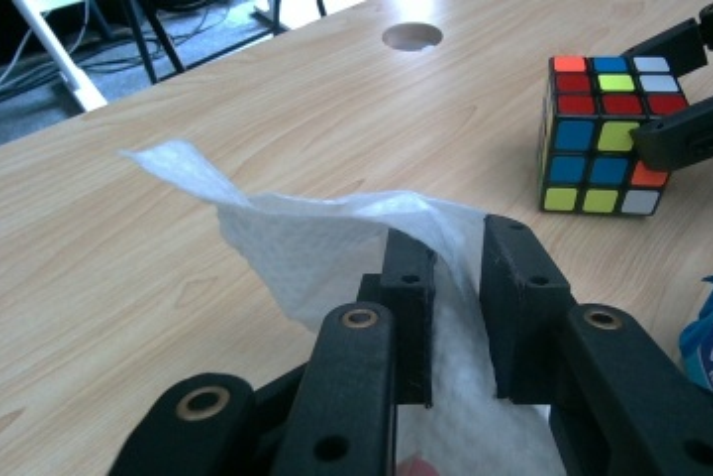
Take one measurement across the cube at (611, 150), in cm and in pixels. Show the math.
Real size ≈ 7.6 cm
Opposite edges: (608, 212), (616, 56)
Size in pixels = √((616 - 608)² + (212 - 56)²) = 156 px
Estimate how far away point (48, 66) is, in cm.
147.6
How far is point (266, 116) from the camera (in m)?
0.285
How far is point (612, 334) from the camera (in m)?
0.065
